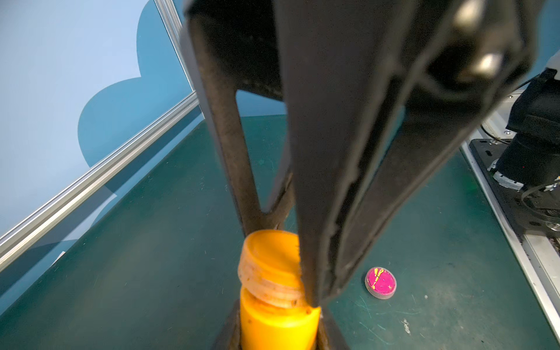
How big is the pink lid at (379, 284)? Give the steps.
True size ~ 3.6 cm
Endpoints: (374, 296), (387, 269)
Size in pixels = sqrt((387 - 374)**2 + (296 - 269)**2) = 30 px
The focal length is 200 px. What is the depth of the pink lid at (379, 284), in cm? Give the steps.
Depth = focal length * true size / size in pixels = 200 * 3.6 / 30 = 24.0 cm
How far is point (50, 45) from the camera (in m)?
0.35
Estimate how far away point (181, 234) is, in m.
0.35
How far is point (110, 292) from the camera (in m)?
0.30
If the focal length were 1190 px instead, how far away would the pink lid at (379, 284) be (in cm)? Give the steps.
Depth = focal length * true size / size in pixels = 1190 * 3.6 / 30 = 142.8 cm
